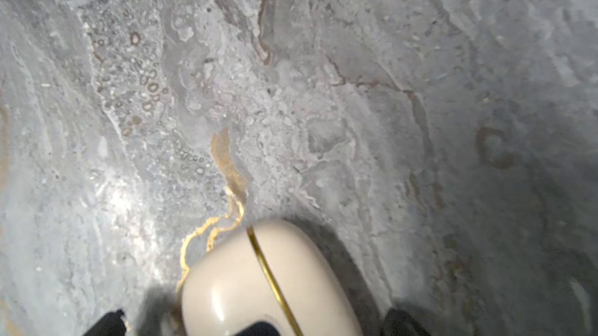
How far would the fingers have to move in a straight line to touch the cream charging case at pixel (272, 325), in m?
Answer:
0.015
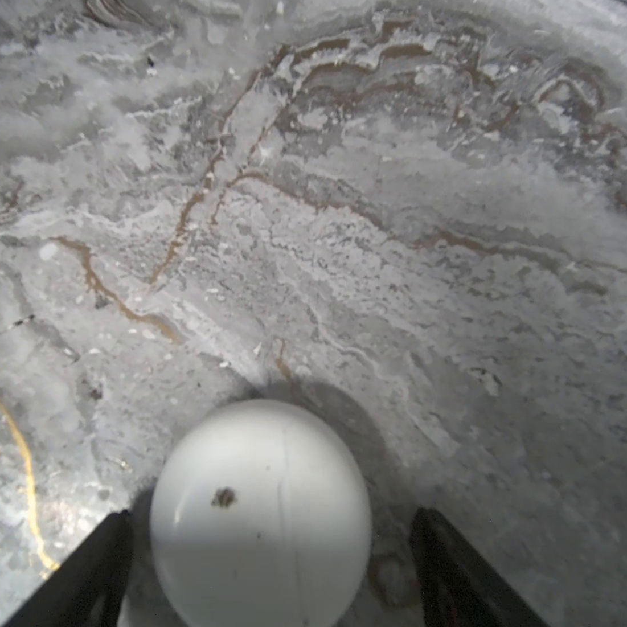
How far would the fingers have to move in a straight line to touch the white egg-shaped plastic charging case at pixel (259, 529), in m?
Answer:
0.016
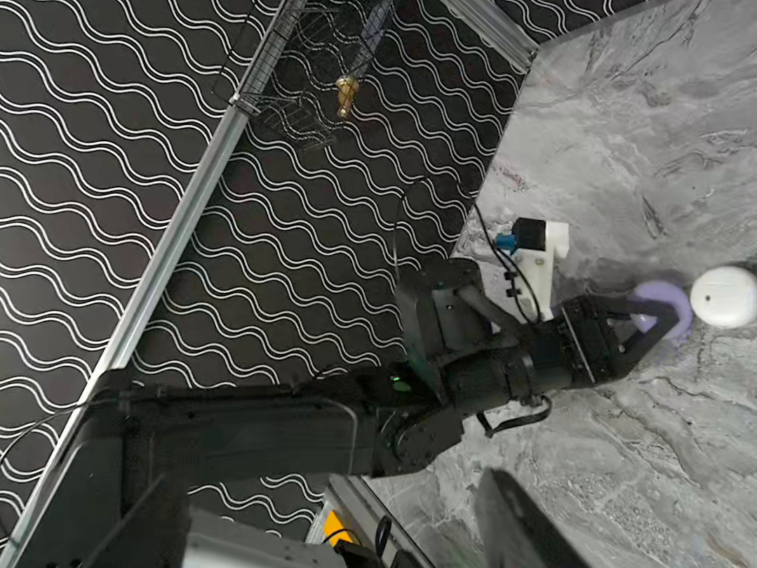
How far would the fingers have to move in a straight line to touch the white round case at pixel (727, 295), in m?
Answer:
0.431
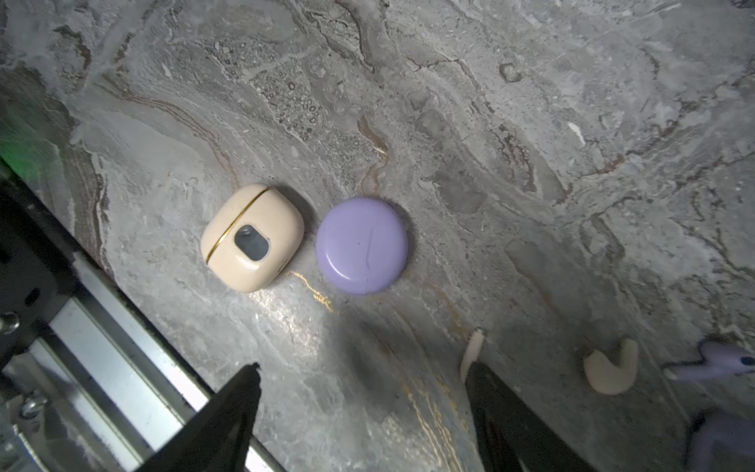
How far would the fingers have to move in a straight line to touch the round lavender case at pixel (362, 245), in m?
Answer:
0.058
